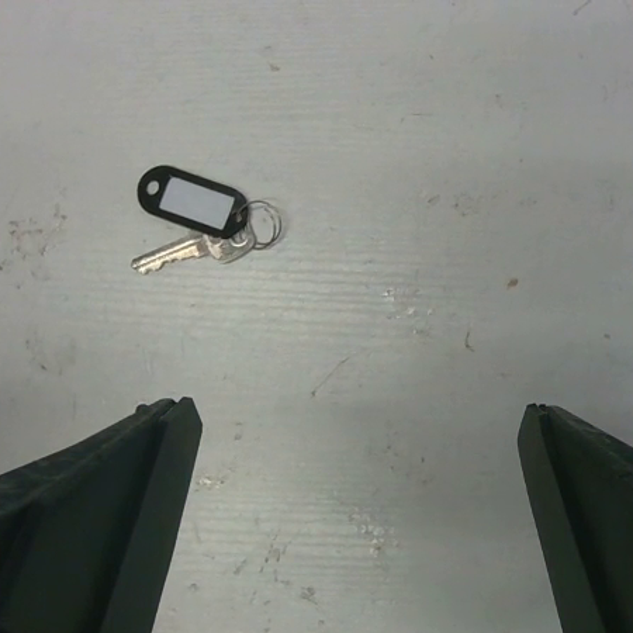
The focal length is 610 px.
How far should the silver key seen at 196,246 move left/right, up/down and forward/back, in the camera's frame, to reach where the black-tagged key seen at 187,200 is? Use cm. left: 0.3, up: 1.9, back: 0.1
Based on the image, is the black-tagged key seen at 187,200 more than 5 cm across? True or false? false
